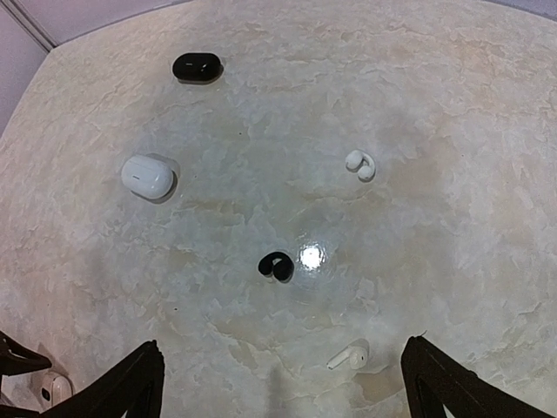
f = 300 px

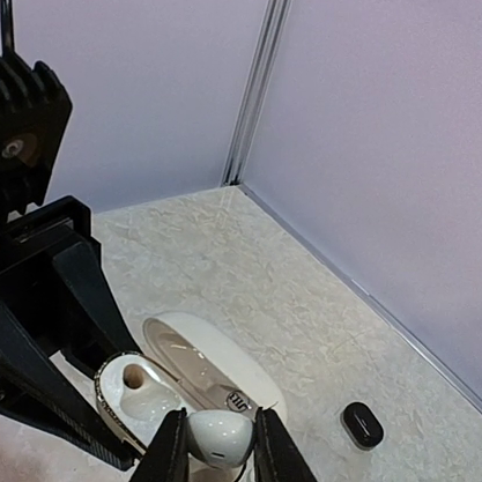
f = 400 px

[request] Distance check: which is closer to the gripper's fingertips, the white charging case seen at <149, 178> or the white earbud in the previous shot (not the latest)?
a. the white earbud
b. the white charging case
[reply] a.
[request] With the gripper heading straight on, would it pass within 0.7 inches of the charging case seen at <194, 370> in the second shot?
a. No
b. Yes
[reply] b.
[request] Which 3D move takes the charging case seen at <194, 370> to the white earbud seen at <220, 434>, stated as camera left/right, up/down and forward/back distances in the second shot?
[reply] 0.3 inches right / 0.2 inches down / 1.1 inches back.
